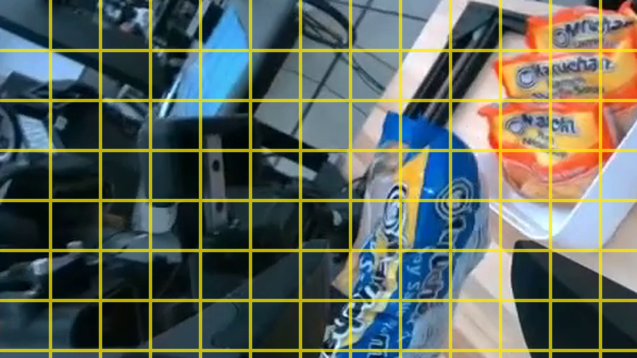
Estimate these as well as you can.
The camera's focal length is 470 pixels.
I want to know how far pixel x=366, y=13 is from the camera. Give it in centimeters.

232.1 cm

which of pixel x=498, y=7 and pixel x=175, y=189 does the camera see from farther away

pixel x=498, y=7

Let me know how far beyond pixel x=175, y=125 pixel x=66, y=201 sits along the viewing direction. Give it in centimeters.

8.1 cm

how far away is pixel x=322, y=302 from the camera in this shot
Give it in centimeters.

9.7 cm

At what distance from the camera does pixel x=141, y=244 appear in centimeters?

24.9 cm

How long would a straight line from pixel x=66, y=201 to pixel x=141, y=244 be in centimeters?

7.9 cm

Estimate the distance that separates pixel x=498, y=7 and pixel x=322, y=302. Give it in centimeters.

59.3 cm

